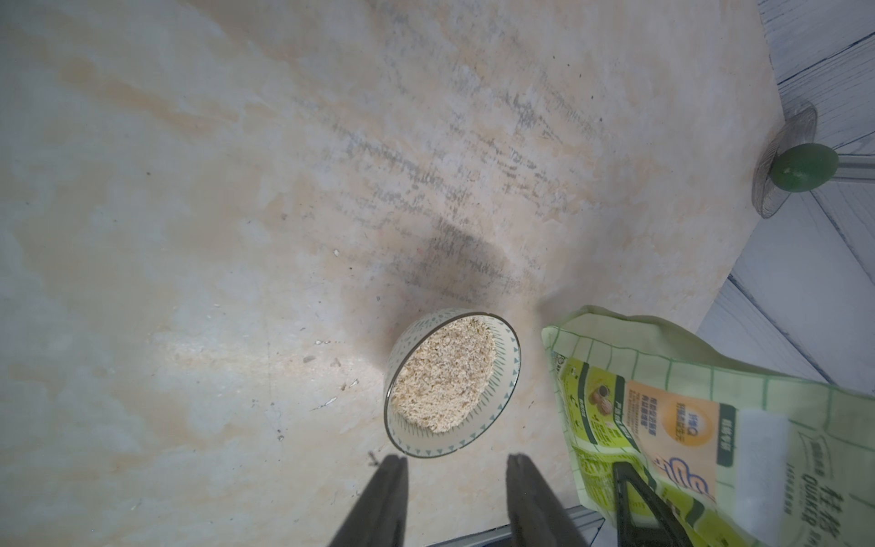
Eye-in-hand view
Measured from the fingertips, the small white patterned ceramic bowl at (420, 443) is 0.155 meters away.
